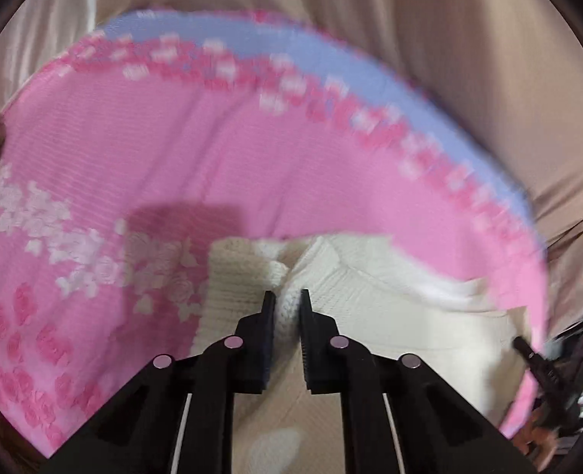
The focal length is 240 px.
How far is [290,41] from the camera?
1.059 ft

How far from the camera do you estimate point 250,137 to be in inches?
8.44

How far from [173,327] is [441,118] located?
2.041ft

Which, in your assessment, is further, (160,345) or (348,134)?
(348,134)

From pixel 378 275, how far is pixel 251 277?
117mm

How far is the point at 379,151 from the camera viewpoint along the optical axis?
0.275 m

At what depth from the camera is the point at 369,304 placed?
0.187m

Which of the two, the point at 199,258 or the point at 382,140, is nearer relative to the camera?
the point at 199,258

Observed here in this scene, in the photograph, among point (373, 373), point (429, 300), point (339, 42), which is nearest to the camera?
point (373, 373)

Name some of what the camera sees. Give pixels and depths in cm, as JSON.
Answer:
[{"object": "pink flowered cloth", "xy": [173, 160], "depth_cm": 18.0}, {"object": "small cream knitted garment", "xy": [383, 313], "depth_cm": 19.1}]

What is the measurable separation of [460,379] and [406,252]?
7.60 inches

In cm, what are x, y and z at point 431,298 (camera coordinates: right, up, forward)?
(15.2, -6.6, 21.7)

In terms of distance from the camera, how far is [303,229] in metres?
0.200

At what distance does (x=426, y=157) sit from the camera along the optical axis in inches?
12.39

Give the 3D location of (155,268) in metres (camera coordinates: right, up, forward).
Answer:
(-0.098, -0.022, 0.149)

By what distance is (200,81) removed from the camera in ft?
0.731

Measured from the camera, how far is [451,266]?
0.253 meters

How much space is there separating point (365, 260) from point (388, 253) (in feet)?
0.102
